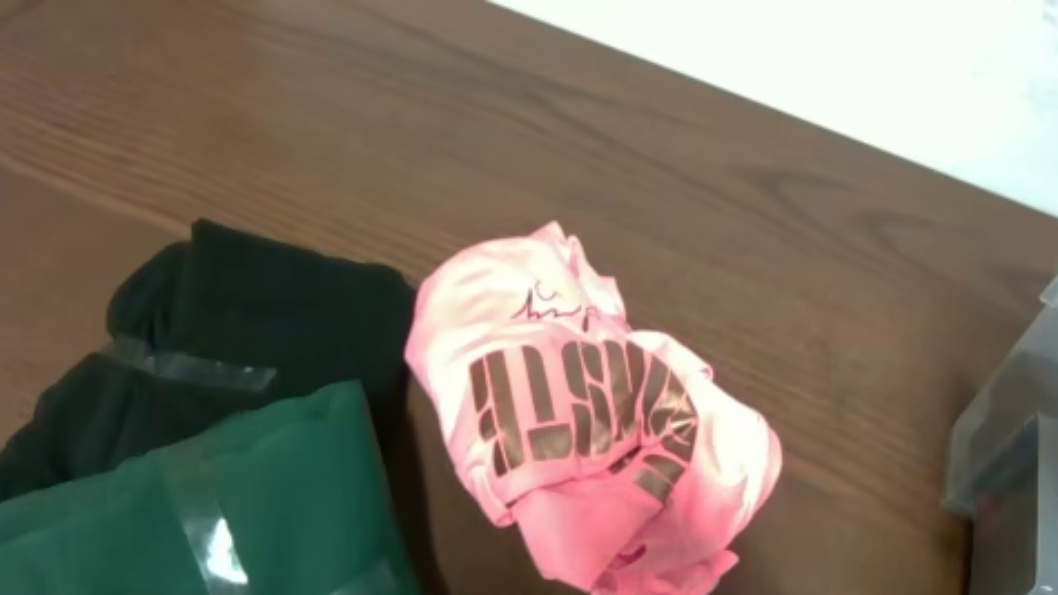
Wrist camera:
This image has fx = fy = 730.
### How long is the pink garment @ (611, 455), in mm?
about 209 mm

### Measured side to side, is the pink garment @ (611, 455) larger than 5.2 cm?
yes

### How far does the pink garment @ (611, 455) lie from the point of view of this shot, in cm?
about 32.1 cm

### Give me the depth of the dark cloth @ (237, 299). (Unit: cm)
about 33.2 cm

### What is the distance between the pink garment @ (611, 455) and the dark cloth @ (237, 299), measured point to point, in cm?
about 18.7 cm

